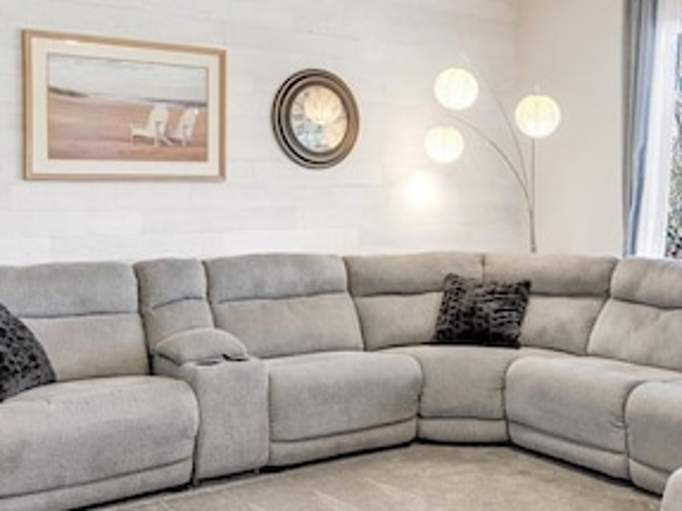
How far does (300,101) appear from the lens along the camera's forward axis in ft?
17.3

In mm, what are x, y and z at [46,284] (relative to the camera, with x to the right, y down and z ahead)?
(-1297, 125, 4285)

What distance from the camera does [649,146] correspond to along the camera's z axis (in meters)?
5.05

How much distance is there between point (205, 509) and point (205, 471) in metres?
0.30

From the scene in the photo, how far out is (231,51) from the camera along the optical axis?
5.05 m

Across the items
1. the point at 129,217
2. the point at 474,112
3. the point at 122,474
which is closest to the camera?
the point at 122,474

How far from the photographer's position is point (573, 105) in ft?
18.6

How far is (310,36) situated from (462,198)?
1460 millimetres

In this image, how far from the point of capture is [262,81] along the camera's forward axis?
5.16 meters

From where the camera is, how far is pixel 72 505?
370 centimetres

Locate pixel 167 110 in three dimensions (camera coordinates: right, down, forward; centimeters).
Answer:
(-88, -75, 486)

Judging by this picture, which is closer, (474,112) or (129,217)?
(129,217)

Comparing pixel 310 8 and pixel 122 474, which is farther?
pixel 310 8

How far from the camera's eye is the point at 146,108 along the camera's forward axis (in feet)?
15.8

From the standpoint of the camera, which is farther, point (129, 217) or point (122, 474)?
point (129, 217)

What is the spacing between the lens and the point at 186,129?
16.1 feet

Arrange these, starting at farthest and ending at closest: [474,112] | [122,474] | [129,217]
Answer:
[474,112]
[129,217]
[122,474]

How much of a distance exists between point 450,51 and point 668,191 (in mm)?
1695

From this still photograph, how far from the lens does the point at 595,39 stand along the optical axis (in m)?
5.49

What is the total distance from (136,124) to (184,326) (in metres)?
1.09

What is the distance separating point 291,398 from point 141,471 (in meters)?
0.71

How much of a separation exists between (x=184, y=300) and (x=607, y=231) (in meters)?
2.59

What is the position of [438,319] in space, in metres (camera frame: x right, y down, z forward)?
(0.55, 0.35, 5.03)
